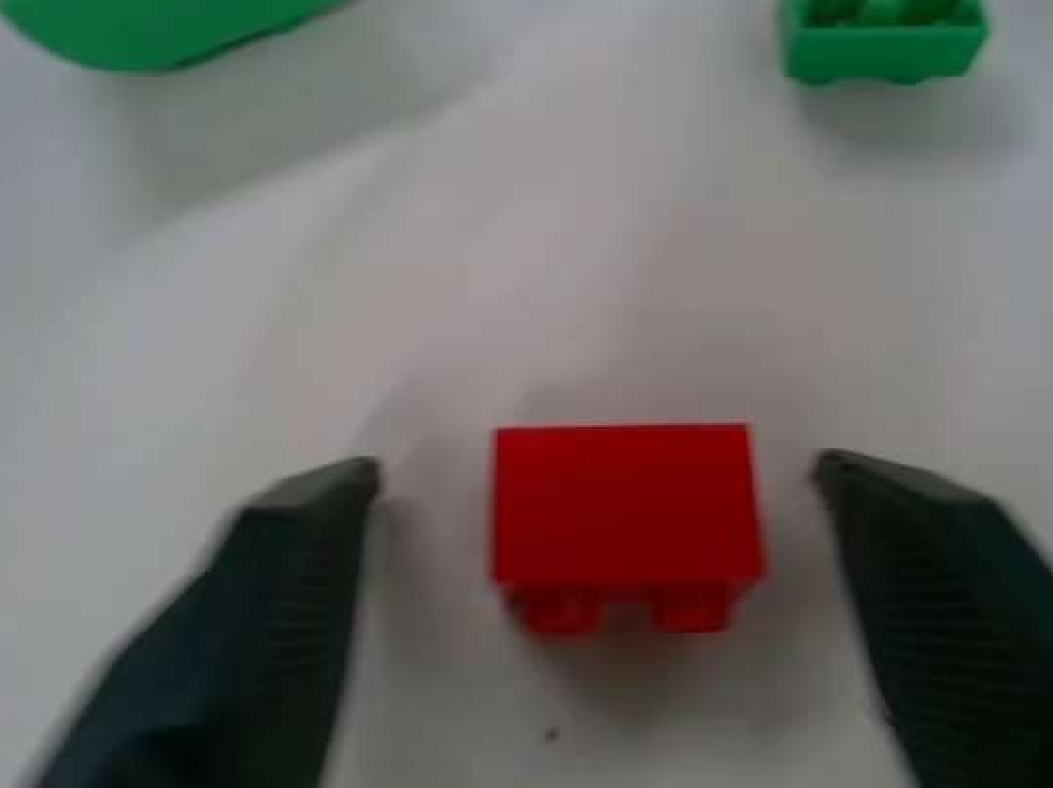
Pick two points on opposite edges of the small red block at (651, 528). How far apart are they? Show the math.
Real size ≈ 3.1 cm
Endpoints: (490, 532), (759, 527)
Size in the image = sqrt((759 - 490)^2 + (532 - 527)^2) = 269 px
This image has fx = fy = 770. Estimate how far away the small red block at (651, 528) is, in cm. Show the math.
Distance = focal length * real size / size in the image = 770 * 3.1 / 269 = 8.9 cm
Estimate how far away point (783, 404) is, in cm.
11.3
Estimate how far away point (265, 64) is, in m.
0.14
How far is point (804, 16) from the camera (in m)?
0.12
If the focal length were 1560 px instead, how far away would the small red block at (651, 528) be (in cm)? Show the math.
Distance = focal length * real size / size in the image = 1560 * 3.1 / 269 = 18.0 cm
